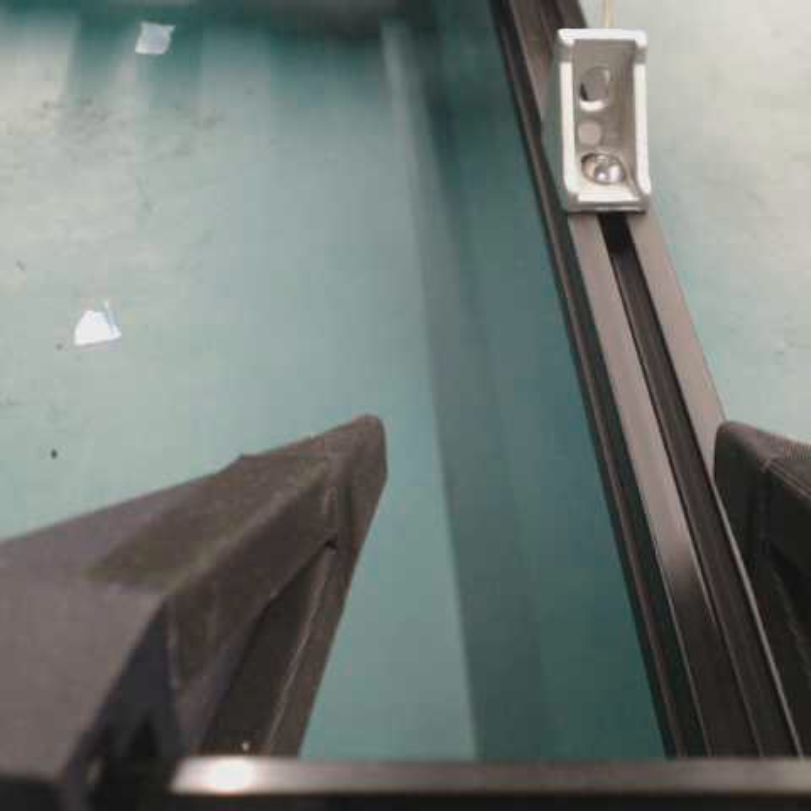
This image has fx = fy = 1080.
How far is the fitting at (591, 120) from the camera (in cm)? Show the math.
Real size ≈ 2.3 cm
Opposite edges: (544, 122), (645, 118)
Size in the image = √((645 - 544)² + (122 - 118)²) = 101 px
Distance from the camera = focal length · real size / size in the image = 1080 · 2.3 / 101 = 24.6 cm
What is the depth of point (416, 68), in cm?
32.8
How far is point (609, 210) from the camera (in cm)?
22.9
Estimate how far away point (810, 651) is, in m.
0.13
